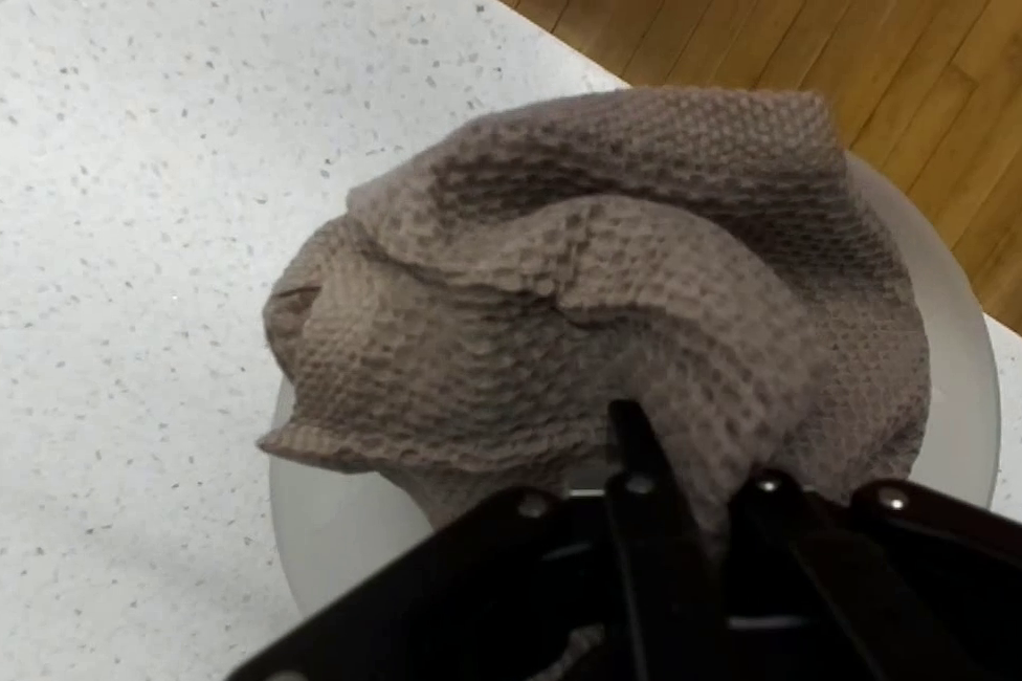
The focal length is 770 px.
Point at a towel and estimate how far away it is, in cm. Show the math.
Pixel: (514, 313)
Endpoints: (593, 461), (604, 92)
Apparent size = √((604 − 593)² + (461 − 92)²) = 369 px
Actual size ≈ 7.6 cm
Depth = focal length × actual size / apparent size = 770 × 7.6 / 369 = 15.9 cm
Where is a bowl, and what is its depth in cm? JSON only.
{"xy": [965, 397], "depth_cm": 24.9}
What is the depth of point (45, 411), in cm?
27.8
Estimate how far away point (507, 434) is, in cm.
16.7
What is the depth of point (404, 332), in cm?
16.1
